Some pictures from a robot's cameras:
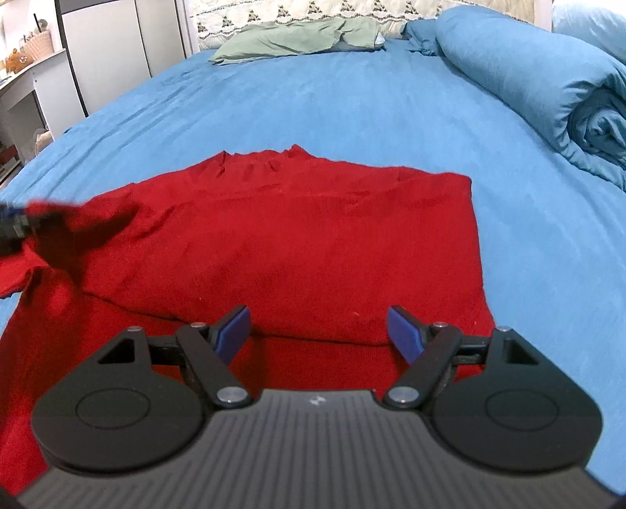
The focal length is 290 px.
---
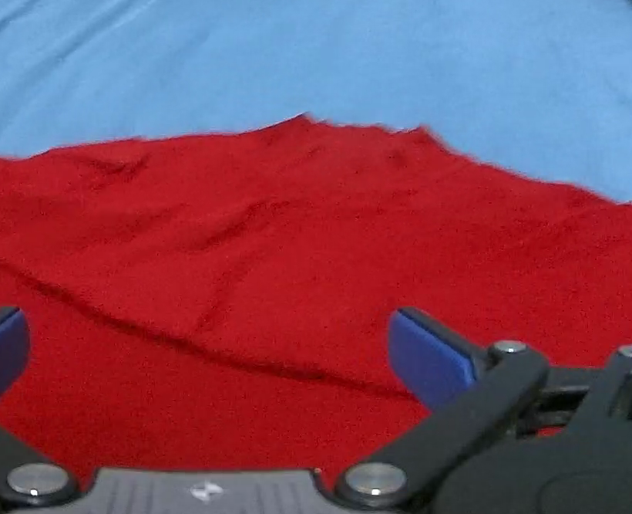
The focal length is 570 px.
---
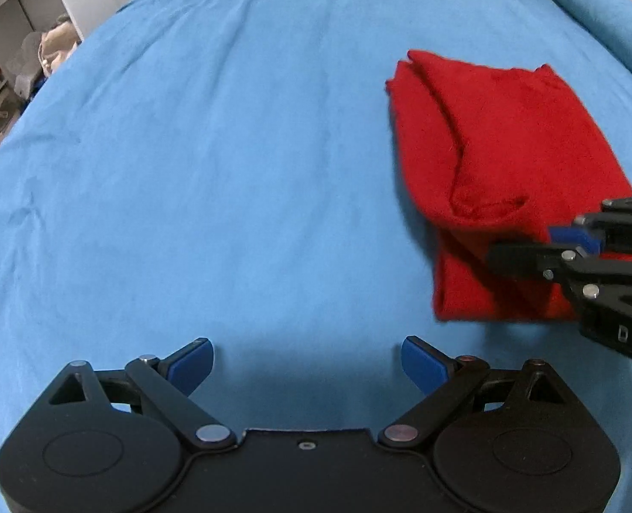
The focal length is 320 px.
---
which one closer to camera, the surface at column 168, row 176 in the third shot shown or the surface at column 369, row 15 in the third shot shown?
the surface at column 168, row 176 in the third shot shown
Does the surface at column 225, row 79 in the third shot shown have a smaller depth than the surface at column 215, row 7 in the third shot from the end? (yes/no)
yes
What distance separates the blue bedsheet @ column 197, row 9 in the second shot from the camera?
61.1 centimeters
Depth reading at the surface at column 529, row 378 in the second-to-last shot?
8.7 centimeters
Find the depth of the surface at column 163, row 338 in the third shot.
17.7 centimeters
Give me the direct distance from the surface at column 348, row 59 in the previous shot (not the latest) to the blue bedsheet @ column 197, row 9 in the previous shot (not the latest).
20.8 centimeters
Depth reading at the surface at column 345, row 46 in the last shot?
30.4 centimeters
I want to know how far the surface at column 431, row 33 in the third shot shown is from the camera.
33.2 centimeters
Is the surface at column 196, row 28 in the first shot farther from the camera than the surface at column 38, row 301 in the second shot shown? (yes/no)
yes
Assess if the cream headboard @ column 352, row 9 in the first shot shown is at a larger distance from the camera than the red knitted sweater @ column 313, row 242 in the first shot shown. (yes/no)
yes
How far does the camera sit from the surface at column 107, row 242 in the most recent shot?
20.4 centimeters
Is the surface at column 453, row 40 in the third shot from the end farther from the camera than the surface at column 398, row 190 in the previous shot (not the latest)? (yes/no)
yes
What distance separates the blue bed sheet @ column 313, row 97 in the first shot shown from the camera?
47.3 centimeters
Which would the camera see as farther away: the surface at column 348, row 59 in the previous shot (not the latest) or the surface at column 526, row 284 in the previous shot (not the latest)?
the surface at column 348, row 59 in the previous shot (not the latest)
